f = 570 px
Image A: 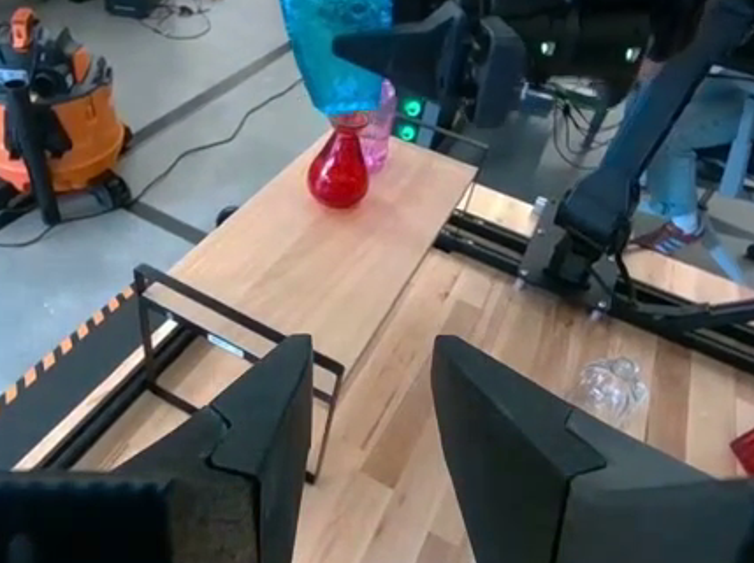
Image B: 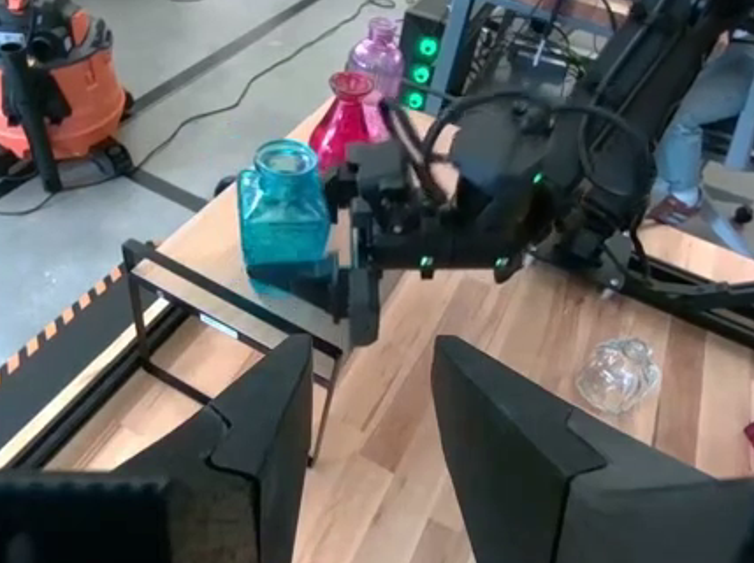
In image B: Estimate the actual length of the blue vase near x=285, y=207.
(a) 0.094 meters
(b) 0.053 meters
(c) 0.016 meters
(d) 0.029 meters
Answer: (a)
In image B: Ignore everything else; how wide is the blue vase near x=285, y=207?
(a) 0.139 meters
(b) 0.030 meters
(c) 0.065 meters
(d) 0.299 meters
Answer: (c)
